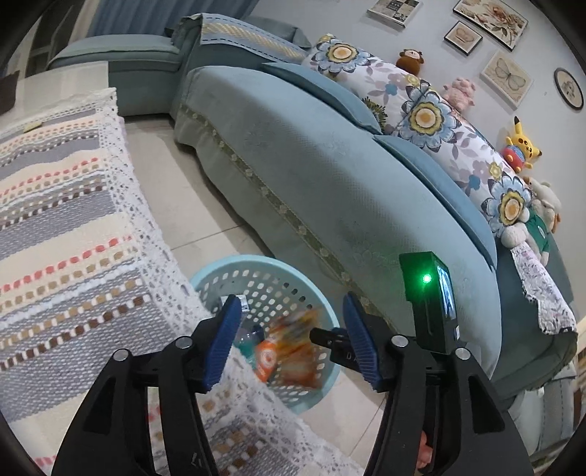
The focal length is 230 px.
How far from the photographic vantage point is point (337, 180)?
19.38 inches

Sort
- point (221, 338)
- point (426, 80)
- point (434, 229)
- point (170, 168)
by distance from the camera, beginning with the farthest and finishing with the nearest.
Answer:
point (426, 80) > point (170, 168) > point (434, 229) > point (221, 338)

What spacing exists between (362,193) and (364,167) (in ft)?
0.281

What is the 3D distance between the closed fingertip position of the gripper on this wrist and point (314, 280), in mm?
509

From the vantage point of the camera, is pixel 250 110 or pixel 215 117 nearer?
pixel 250 110

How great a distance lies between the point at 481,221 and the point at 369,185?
592 millimetres

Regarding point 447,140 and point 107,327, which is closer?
point 107,327

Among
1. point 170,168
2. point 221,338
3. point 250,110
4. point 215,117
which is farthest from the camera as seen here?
point 170,168

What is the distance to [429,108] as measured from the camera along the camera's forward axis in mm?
751

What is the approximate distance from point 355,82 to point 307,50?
74.7 centimetres

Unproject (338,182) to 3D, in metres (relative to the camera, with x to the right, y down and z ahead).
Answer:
(0.102, -0.136, 0.492)

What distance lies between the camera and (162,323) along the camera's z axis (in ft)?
0.399

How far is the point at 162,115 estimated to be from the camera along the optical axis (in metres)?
1.008

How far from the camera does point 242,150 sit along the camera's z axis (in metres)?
0.644

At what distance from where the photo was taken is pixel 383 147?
72.6 cm

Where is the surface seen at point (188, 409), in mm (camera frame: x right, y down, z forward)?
(-29, 47, 45)

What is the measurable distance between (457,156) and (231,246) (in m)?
0.969

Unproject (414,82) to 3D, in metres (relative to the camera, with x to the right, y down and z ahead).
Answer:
(0.577, -0.755, 0.751)

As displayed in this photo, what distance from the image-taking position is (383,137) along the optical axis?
2.433 ft

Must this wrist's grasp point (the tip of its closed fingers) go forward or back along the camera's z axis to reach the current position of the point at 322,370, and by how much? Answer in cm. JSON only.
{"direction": "forward", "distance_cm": 19.9}

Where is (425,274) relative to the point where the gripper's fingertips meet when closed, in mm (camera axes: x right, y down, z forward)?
(99, -11, 17)

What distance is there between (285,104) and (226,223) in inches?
17.35

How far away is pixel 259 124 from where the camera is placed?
574 millimetres

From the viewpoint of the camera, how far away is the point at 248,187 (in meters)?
0.674

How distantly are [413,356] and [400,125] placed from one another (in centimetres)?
108.0

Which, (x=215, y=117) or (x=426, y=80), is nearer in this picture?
(x=215, y=117)

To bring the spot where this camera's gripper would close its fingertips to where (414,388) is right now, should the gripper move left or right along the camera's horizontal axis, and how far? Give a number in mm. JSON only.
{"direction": "right", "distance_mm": 37}
